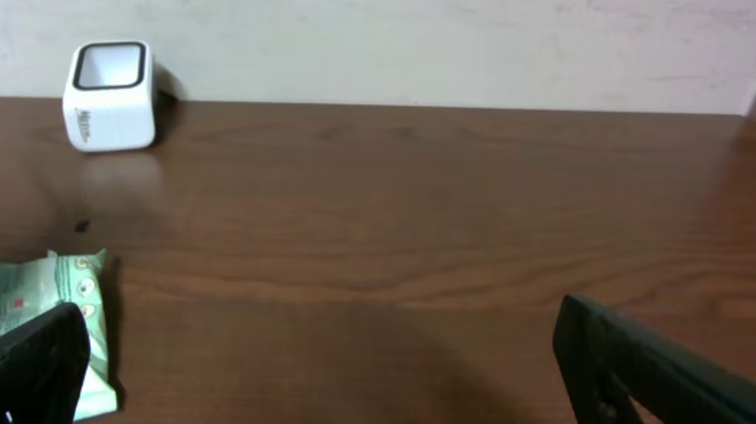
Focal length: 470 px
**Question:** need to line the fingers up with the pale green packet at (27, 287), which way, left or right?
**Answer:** From what I can see, left.

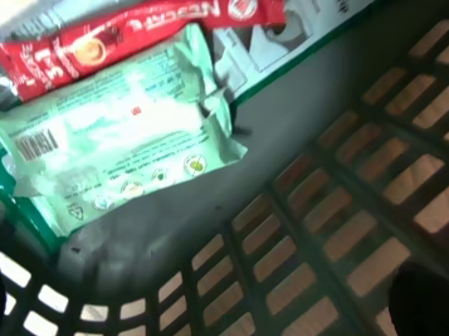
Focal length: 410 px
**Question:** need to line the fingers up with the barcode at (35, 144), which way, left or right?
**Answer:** From what I can see, left.

